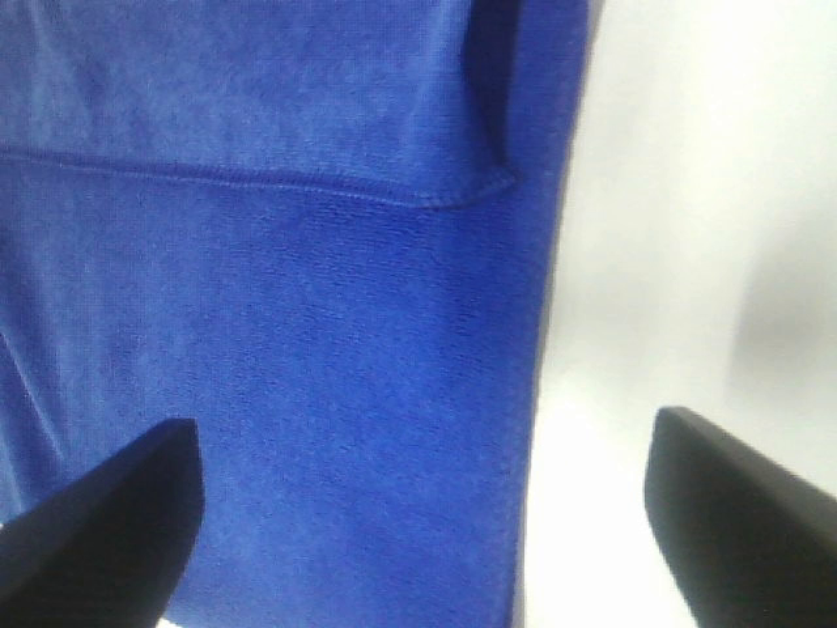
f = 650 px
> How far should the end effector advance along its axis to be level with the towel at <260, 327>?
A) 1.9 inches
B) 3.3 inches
B
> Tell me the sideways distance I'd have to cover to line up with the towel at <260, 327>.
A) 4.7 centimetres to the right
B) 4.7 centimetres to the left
B
